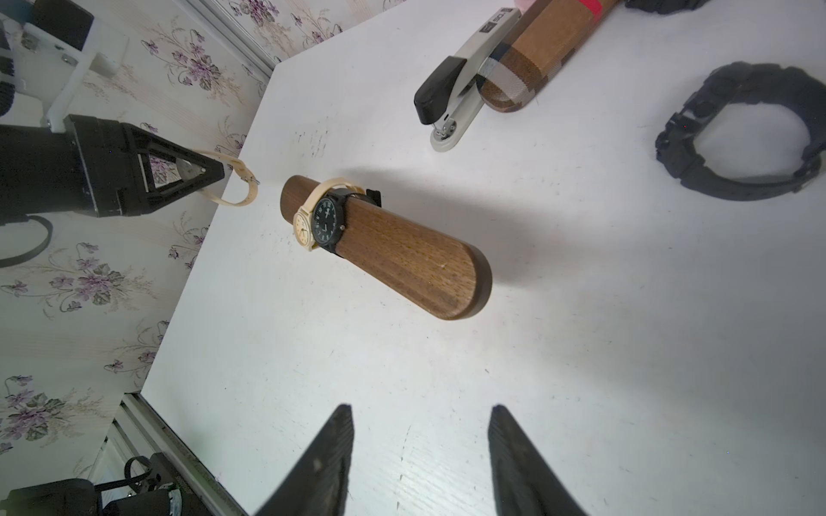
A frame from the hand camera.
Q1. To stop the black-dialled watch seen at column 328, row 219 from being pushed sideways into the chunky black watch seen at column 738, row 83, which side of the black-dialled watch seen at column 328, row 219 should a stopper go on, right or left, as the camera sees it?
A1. Right

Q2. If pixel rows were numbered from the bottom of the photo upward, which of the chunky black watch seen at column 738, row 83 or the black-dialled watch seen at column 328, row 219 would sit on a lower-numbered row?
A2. The black-dialled watch

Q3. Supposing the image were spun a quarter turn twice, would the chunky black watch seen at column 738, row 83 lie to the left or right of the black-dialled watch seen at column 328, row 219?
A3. Left

